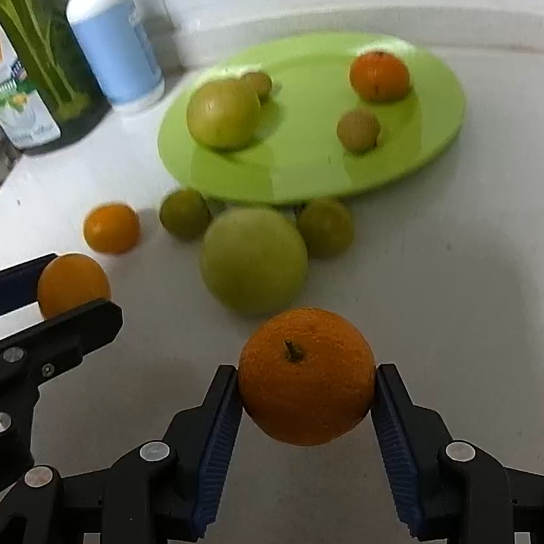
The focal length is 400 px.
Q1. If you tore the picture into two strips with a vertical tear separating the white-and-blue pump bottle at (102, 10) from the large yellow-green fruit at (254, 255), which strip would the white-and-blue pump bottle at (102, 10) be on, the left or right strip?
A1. left

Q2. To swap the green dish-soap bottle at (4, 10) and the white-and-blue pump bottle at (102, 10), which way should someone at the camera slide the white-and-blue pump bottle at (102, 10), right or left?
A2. left

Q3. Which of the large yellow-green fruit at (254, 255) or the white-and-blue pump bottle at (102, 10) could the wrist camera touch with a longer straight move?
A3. the white-and-blue pump bottle

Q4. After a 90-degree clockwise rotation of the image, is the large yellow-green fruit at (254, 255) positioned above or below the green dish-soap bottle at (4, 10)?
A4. below

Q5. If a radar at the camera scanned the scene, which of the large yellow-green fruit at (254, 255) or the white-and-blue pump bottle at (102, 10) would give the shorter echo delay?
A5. the large yellow-green fruit

